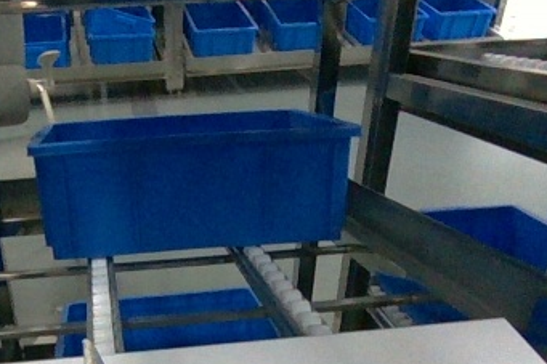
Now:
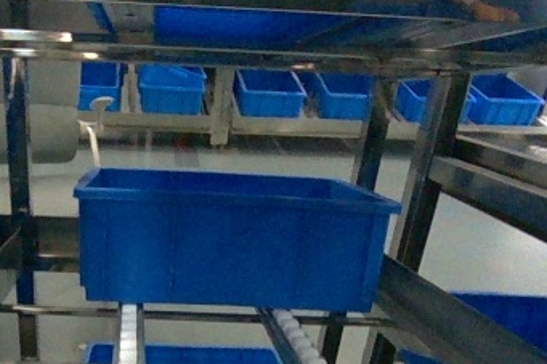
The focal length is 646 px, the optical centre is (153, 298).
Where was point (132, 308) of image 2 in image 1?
[101, 262]
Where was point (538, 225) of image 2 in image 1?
[497, 131]
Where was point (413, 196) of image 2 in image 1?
[372, 118]
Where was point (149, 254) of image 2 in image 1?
[113, 205]
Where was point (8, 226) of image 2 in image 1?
out of view
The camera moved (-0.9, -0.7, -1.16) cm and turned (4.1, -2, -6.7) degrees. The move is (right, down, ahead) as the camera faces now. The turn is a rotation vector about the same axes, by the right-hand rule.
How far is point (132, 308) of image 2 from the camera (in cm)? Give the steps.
In image 1: (101, 262)
Lens distortion: small
With the camera's turn undone = (101, 262) rotated by (-4.1, 2, 6.7) degrees = (126, 304)
Disparity in x = 126 - 132 = -6 px, too small to triangulate
Depth by eye: about 94.2 cm
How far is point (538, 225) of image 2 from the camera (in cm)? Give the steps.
In image 1: (497, 131)
Lens distortion: small
With the camera's turn undone = (497, 131) rotated by (-4.1, 2, 6.7) degrees = (536, 219)
Disparity in y = 219 - 225 = -6 px, too small to triangulate
Depth by eye: about 82.8 cm
